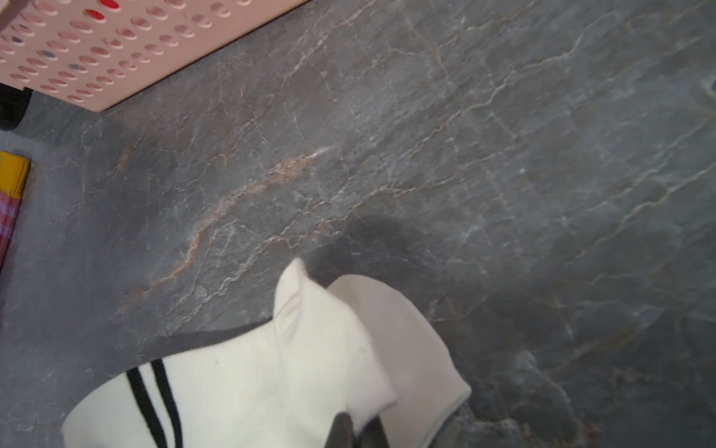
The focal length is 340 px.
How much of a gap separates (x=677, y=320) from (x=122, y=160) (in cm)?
31.5

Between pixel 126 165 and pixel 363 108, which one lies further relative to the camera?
pixel 126 165

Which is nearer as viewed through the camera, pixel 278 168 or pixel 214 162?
pixel 278 168

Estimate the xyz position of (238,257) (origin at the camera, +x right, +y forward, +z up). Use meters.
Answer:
(-0.061, 0.176, -0.016)

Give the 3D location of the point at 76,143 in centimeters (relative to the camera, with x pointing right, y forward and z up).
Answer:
(-25.0, 30.3, 6.6)

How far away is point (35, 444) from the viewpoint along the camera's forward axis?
251 millimetres

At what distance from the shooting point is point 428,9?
14.7 centimetres

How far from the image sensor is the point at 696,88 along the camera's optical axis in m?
0.099

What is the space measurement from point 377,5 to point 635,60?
0.338ft

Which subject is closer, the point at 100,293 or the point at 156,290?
the point at 156,290

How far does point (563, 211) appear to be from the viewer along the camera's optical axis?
4.29 inches

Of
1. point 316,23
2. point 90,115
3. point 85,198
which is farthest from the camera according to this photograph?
point 90,115

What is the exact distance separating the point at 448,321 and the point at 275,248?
88 mm

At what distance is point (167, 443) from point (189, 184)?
0.431 feet

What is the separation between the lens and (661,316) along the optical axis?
0.093 meters

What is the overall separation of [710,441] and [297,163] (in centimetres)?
16.2

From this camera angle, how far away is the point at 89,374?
9.01 inches

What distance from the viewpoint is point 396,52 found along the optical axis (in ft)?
0.495

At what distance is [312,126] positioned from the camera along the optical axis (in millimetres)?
167

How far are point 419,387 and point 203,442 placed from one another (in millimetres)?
112

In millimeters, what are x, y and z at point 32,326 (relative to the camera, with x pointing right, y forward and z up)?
(-280, 287, -82)

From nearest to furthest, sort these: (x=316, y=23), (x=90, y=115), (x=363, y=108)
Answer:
1. (x=363, y=108)
2. (x=316, y=23)
3. (x=90, y=115)

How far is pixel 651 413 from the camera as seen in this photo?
90 millimetres
